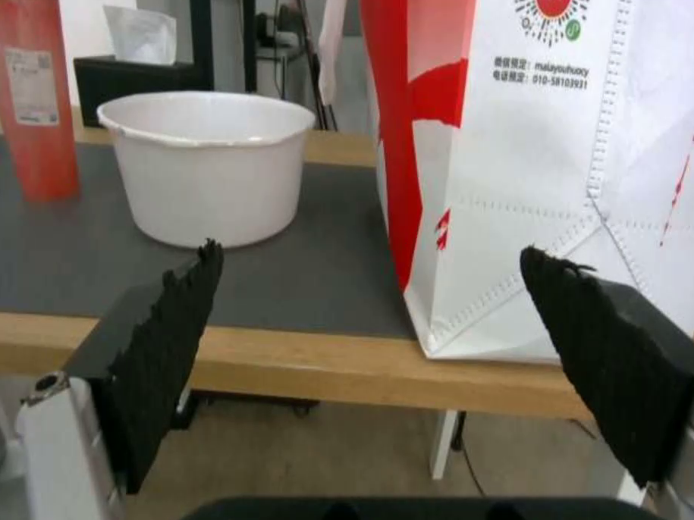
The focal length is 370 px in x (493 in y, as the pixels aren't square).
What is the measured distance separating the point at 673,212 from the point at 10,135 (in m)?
0.625

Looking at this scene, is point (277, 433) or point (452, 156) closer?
point (452, 156)

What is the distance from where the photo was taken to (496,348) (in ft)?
0.916

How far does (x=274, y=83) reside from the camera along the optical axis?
192.7cm

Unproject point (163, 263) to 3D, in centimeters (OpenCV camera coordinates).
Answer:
(-18.2, 0.3, 36.2)

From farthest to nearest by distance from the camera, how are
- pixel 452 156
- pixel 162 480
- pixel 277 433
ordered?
pixel 277 433 > pixel 162 480 > pixel 452 156

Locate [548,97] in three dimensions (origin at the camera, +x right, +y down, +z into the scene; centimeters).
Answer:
(12.6, -7.7, 22.9)

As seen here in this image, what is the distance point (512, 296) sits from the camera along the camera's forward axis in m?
0.266

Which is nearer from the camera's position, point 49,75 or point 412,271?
point 412,271

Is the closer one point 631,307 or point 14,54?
point 631,307

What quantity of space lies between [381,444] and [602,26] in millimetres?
1199

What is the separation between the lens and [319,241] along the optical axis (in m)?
0.433

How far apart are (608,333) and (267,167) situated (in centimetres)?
32.6

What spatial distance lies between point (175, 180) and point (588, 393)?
13.62 inches

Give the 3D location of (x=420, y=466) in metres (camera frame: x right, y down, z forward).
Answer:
(0.243, 0.512, 1.217)

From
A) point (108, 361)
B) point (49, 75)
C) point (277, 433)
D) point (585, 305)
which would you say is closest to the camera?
point (108, 361)

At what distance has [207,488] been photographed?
3.551 feet

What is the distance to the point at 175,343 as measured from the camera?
3.66 inches

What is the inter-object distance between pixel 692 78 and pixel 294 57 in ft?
7.751

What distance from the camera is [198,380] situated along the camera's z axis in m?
0.283

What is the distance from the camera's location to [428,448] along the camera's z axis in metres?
1.277

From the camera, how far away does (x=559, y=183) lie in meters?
0.243

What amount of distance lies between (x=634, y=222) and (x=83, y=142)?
0.752 m
